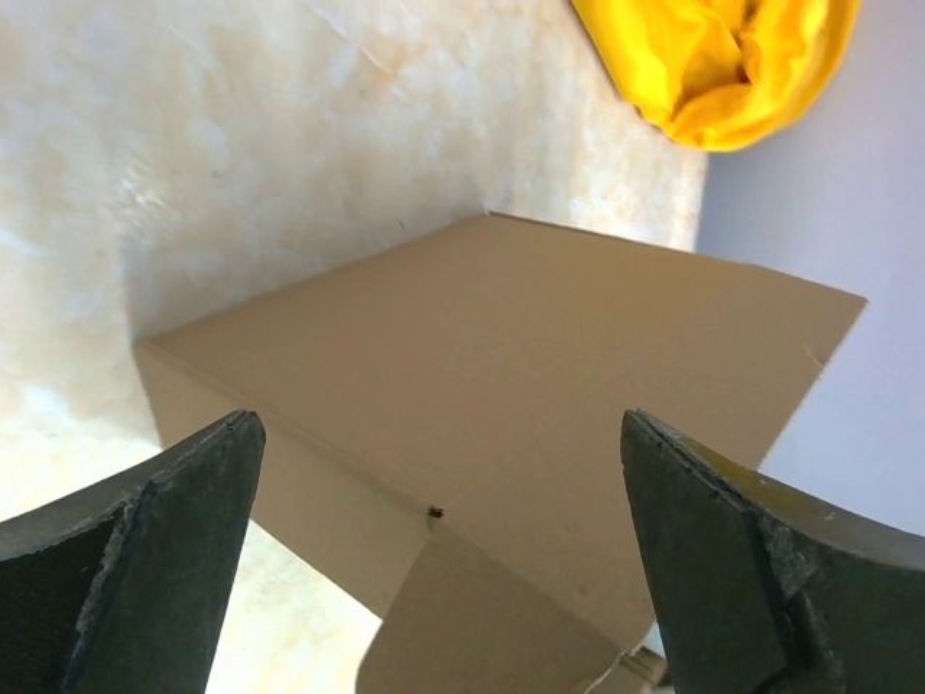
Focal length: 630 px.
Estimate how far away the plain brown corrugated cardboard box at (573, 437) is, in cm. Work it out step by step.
Real size ≈ 24.7 cm
Endpoints: (285, 544), (841, 338)
Size in the image = √((841 − 285)² + (544 − 338)²) = 593 px
Distance = focal length × real size / size in the image = 630 × 24.7 / 593 = 26.2 cm
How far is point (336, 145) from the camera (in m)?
0.339
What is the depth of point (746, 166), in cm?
80.1
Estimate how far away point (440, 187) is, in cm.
40.9
